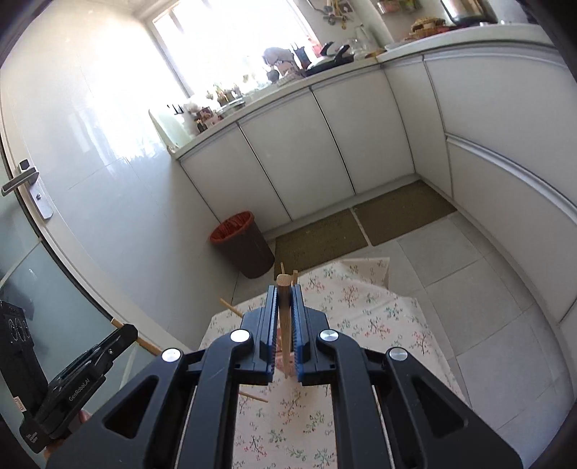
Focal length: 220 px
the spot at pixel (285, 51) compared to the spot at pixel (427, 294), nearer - the spot at pixel (427, 294)
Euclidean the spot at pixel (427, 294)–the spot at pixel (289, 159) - 0.888 m
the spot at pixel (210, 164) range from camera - 1.104 m
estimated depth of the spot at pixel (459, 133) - 0.528 m
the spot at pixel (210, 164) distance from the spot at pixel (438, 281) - 1.193 m
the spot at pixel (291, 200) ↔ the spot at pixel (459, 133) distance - 0.919 m
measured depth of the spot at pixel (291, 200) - 1.229 m
